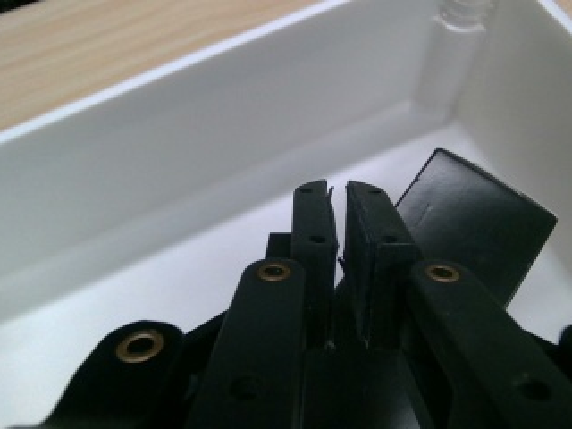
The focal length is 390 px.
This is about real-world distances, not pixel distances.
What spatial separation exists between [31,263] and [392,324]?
18.8 centimetres

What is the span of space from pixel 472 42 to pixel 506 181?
6.9 centimetres

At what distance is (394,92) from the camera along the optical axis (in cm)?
19.9

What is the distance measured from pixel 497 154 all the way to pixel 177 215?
0.543ft

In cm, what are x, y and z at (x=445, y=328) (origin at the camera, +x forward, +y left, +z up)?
(6.0, -2.5, -1.8)

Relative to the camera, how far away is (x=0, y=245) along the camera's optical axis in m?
0.179

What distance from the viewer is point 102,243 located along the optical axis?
0.207 metres

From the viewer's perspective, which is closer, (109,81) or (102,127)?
(102,127)

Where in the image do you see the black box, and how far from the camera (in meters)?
[469, 222], 0.139 meters

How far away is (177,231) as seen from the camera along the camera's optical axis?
20.6cm

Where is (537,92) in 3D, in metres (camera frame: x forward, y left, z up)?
(0.147, -0.100, 0.049)

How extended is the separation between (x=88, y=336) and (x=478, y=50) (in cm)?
22.6

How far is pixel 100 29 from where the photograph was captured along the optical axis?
0.264 metres

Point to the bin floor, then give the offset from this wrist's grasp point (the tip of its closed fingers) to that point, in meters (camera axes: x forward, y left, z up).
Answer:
(154,269), offset (0.089, 0.083, -0.020)

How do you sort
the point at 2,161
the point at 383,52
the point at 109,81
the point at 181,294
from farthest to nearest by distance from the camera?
the point at 109,81, the point at 181,294, the point at 383,52, the point at 2,161

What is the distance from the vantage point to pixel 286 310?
0.213ft

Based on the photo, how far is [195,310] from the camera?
19.1 centimetres

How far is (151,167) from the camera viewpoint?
17.5cm

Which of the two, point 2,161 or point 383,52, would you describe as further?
point 383,52
